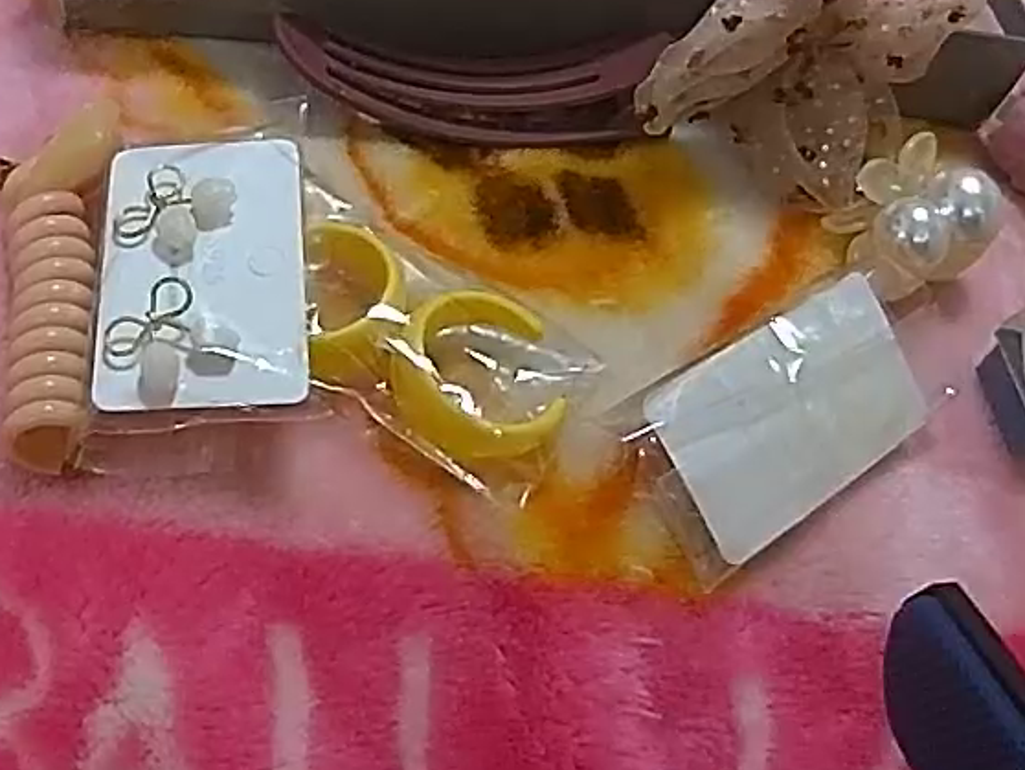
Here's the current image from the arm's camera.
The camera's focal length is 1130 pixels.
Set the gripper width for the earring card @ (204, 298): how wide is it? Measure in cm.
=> about 4.1 centimetres
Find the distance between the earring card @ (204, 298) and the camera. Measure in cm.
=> about 21.3 centimetres
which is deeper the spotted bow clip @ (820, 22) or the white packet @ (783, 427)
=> the spotted bow clip
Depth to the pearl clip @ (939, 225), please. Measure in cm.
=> about 26.5 centimetres
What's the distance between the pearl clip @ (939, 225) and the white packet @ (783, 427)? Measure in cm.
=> about 7.9 centimetres
